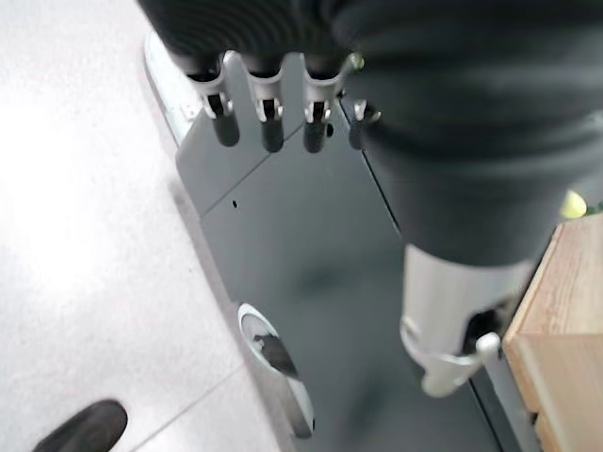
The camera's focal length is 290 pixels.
In camera coordinates, the spot at (21, 246) has a depth of 422 millimeters.
Ranking the spot at (253, 412) and the spot at (311, 201) by depth, the farther comes out as the spot at (253, 412).
The vector from the spot at (342, 152) to the spot at (228, 306) has a length of 399 millimeters.
The Euclidean distance from the spot at (21, 246) to the spot at (166, 198) measures 212 millimeters.
The spot at (253, 412) and the spot at (311, 201) are 431 millimeters apart.
As for the spot at (166, 198) and the spot at (342, 152), the farther away is the spot at (166, 198).
Seen from the camera, the spot at (228, 306) lies at a depth of 547 millimeters.
